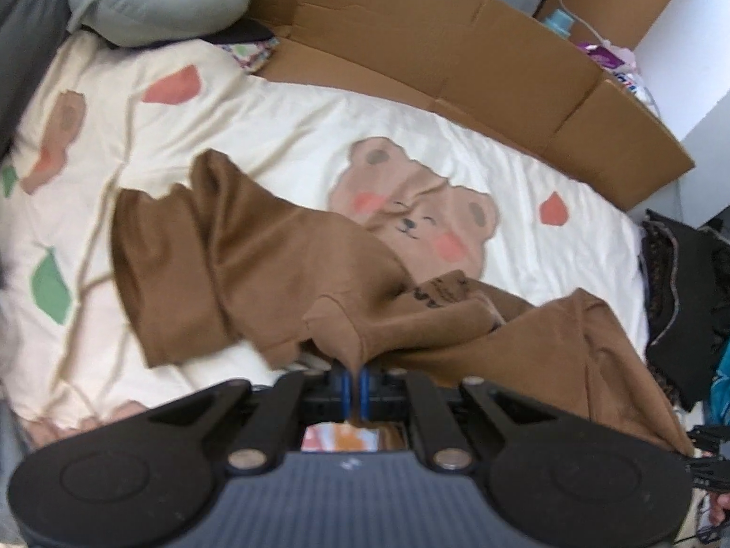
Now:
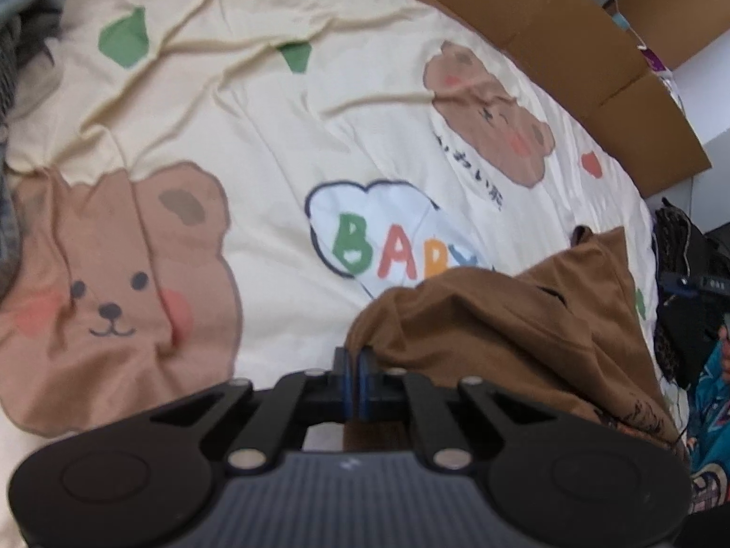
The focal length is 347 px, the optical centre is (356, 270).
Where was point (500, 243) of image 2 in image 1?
hidden
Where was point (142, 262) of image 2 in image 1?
hidden
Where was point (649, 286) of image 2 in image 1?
[636, 325]
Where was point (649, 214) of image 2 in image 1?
[634, 231]
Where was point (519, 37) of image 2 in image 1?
[451, 81]
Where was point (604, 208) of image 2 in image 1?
[572, 262]
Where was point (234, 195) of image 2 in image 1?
hidden
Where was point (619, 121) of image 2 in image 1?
[582, 142]
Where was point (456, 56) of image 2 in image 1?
[367, 160]
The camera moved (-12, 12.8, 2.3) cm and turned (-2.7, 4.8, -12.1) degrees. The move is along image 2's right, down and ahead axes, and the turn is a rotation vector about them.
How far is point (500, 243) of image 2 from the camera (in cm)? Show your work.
Same point in image 1: hidden, so can't triangulate
Estimated depth ≈ 29.8 cm
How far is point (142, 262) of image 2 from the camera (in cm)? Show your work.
Same point in image 1: hidden, so can't triangulate
Estimated depth ≈ 17.2 cm
